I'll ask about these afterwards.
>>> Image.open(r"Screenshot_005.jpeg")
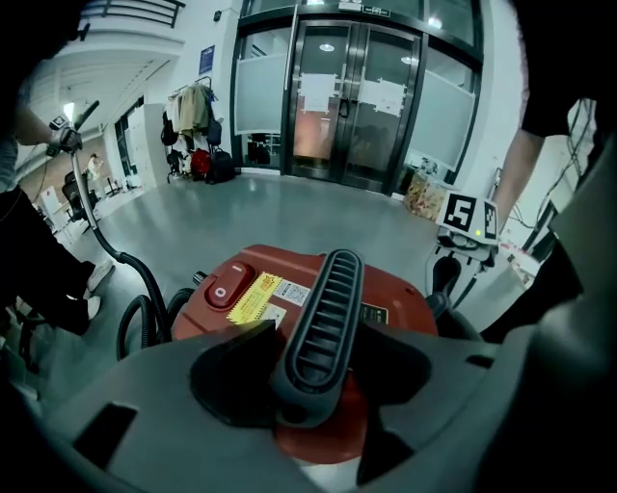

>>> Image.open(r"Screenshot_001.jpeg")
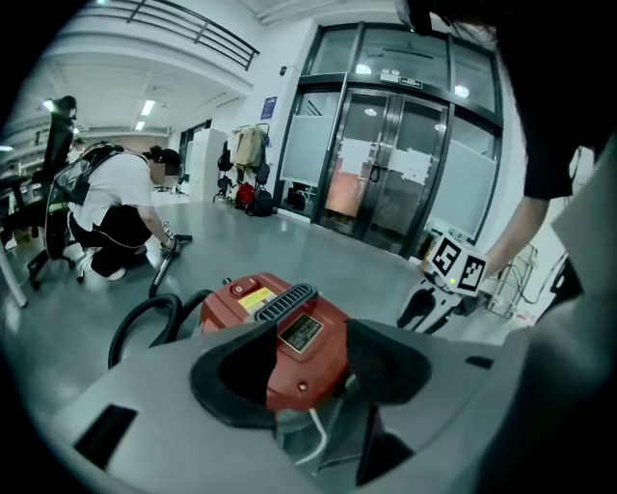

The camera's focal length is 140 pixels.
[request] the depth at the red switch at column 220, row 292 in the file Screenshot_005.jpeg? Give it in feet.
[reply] I'd estimate 0.4 feet.
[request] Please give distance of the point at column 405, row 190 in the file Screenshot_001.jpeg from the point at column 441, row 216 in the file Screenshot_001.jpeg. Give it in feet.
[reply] Approximately 2.2 feet.
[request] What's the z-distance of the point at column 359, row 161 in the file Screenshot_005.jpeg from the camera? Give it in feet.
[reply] 6.1 feet.
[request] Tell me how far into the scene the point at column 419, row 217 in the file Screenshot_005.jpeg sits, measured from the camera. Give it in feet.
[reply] Around 5.2 feet.
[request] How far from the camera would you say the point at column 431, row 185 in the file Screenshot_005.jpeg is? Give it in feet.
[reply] 4.3 feet from the camera.
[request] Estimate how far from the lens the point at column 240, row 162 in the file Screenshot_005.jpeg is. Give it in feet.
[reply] Looks like 7.2 feet.
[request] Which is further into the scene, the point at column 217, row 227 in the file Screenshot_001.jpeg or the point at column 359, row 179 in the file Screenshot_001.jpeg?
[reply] The point at column 359, row 179 in the file Screenshot_001.jpeg sits farther back.
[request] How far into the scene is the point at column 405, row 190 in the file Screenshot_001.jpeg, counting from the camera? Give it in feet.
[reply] Its depth is about 6.0 feet.
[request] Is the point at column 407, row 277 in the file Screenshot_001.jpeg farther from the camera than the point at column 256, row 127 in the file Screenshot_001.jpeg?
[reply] no
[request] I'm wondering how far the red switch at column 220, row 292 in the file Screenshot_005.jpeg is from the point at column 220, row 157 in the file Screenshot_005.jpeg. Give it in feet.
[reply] They're about 7.6 feet apart.
